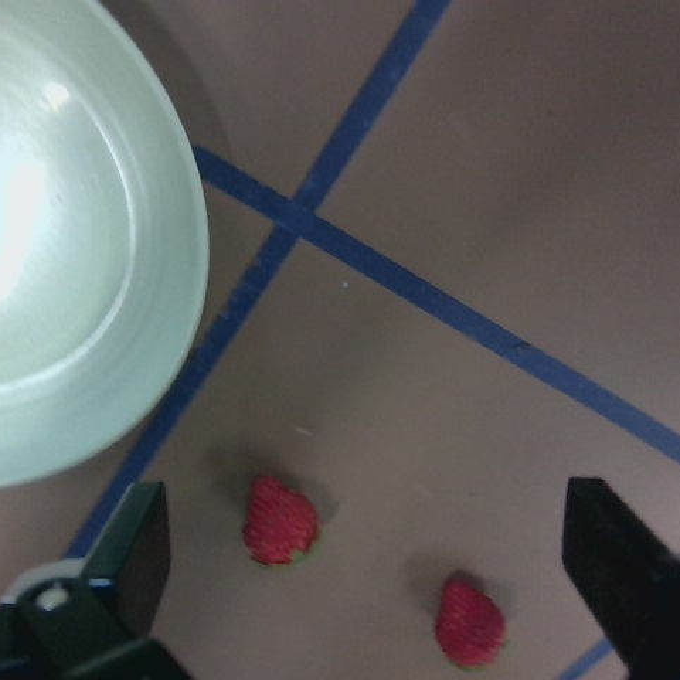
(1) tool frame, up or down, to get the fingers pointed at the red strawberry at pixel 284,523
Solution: down
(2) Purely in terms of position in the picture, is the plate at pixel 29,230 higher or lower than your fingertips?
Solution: higher
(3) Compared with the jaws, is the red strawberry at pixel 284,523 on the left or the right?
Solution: left
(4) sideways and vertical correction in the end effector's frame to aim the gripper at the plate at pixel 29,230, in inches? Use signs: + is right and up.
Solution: -4.5, 2.4
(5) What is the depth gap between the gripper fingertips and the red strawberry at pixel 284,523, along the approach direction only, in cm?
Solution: 10.7
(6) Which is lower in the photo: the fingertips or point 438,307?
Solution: the fingertips
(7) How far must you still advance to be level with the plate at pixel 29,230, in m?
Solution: 0.084
